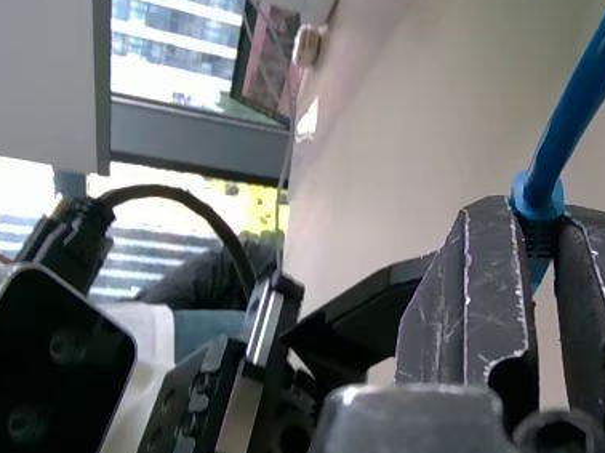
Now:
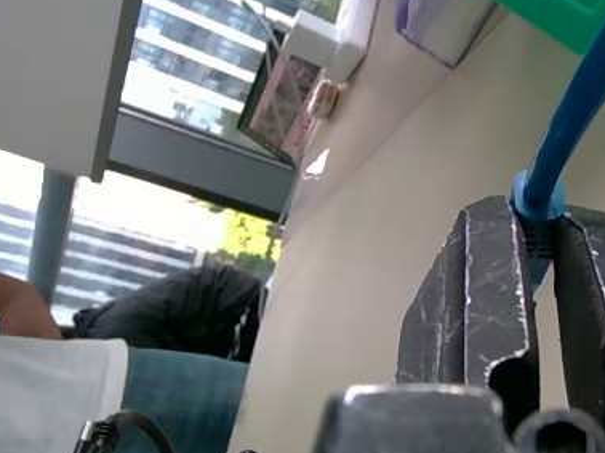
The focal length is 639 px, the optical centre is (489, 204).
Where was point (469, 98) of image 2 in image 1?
[447, 4]
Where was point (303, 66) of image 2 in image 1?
[281, 20]
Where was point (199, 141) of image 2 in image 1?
[198, 120]
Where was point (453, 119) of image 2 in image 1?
[434, 30]
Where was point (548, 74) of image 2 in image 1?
out of view
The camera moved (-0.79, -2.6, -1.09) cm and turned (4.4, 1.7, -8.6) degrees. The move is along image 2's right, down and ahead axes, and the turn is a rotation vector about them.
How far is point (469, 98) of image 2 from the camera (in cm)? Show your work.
In image 1: (447, 4)
Lens distortion: small
With the camera's turn undone = (447, 4) rotated by (-4.4, -1.7, 8.6) degrees = (455, 51)
Parallax in y = 51 - 98 = -47 px
Pixels from centre = 51 - 204 = -153 px
Depth = (focal length · move down - pixels from centre · move ahead) / parallax = (639 · (-2.6) - (-153) · (-1.09)) / (-47) = (-1661.4 - 166.77) / (-47) = -1828.17 / (-47) = 38.9 cm
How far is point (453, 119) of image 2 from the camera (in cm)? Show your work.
In image 1: (434, 30)
Lens distortion: small
With the camera's turn undone = (434, 30) rotated by (-4.4, -1.7, 8.6) degrees = (439, 74)
Parallax in y = 74 - 119 = -45 px
Pixels from centre = 74 - 204 = -130 px
Depth = (focal length · move down - pixels from centre · move ahead) / parallax = (639 · (-2.6) - (-130) · (-1.09)) / (-45) = (-1661.4 - 141.7) / (-45) = -1803.1 / (-45) = 40.1 cm
